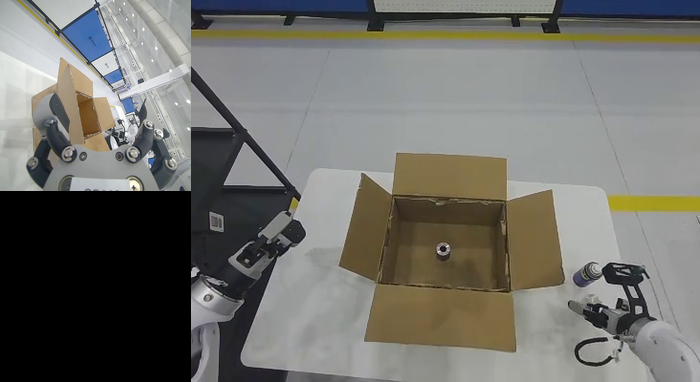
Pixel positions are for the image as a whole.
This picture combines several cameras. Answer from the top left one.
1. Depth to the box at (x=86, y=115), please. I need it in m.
0.608 m
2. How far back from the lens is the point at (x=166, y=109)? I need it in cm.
747.4 cm
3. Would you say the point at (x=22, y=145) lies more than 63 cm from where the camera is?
nope
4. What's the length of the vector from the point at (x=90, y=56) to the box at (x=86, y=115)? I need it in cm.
290.0 cm
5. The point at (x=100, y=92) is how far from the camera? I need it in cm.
359.8 cm
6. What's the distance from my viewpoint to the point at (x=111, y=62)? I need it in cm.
362.1 cm
